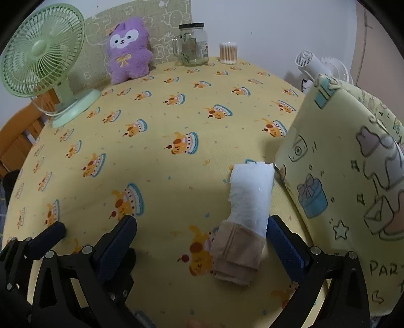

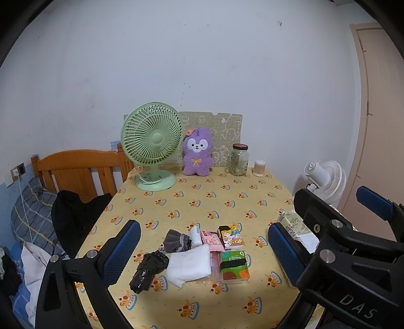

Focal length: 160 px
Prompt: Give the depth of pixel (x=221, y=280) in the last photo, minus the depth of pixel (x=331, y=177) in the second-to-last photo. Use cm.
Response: 18.3 cm.

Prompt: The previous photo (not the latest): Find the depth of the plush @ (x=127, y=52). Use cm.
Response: 29.4 cm.

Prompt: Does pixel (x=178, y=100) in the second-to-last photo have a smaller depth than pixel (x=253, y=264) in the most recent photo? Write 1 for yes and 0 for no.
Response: 1

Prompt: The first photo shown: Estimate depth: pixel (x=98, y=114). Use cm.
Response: 24.7 cm.

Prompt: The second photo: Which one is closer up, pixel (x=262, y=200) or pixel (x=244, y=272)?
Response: Pixel (x=244, y=272).

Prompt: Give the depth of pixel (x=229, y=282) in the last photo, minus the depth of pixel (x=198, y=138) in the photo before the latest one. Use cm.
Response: 7.6 cm.

